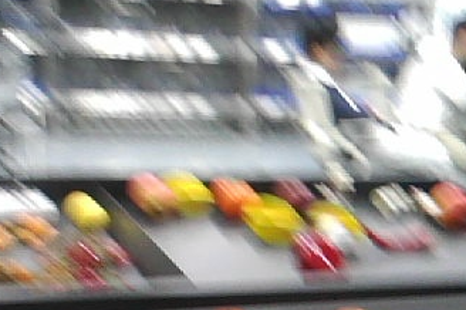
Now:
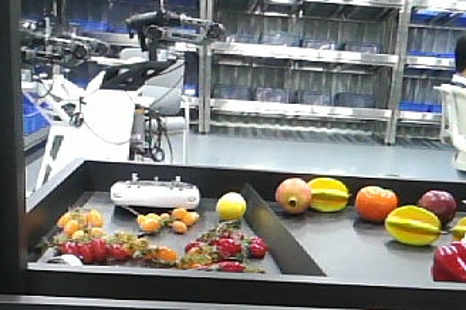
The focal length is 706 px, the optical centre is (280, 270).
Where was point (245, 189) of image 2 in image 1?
[101, 195]
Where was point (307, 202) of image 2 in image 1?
[167, 204]
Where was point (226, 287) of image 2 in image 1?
[86, 303]
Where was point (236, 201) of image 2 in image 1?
[92, 208]
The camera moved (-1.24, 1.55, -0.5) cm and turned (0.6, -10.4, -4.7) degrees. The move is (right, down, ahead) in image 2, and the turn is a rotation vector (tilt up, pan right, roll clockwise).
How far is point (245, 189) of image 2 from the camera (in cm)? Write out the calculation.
In image 1: (101, 195)
Lens distortion: small
Corrected for the turn = (101, 195) rotated by (-0.6, 10.4, 4.7) degrees = (239, 196)
Parallax in y = 196 − 189 = 7 px, too small to triangulate
Depth ≈ 152.8 cm
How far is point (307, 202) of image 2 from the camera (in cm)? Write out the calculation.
In image 1: (167, 204)
Lens distortion: small
Corrected for the turn = (167, 204) rotated by (-0.6, 10.4, 4.7) degrees = (301, 208)
Parallax in x = 301 − 307 = -6 px, too small to triangulate
Depth ≈ 148.8 cm
